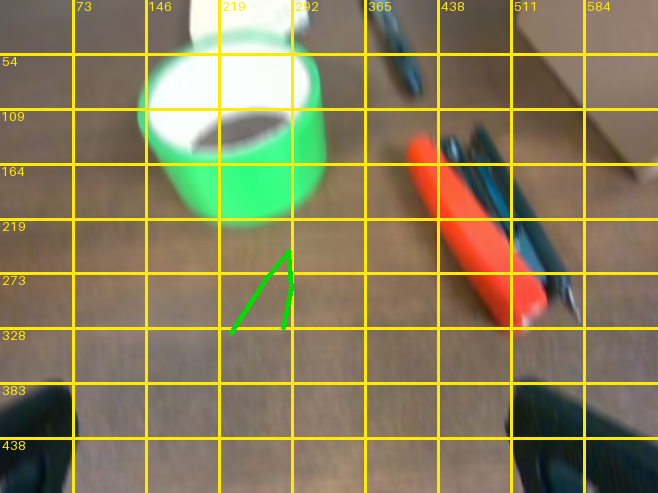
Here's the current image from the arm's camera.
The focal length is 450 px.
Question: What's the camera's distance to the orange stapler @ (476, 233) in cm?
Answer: Close to 19.6 cm.

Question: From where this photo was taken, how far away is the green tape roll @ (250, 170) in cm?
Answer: Estimated at 19.6 cm.

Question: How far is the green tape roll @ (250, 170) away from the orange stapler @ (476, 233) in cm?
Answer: My estimate is 10.2 cm.

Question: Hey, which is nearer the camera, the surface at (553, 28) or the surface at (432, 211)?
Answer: That's the surface at (432, 211).

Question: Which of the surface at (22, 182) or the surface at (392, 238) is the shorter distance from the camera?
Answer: Closer: the surface at (392, 238)

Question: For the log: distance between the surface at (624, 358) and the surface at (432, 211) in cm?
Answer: approx 9.8 cm

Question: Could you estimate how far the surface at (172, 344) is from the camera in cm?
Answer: Roughly 20.1 cm.

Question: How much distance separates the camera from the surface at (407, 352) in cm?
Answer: 19.3 cm.

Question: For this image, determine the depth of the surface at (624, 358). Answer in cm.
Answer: It's roughly 18.7 cm from the lens.

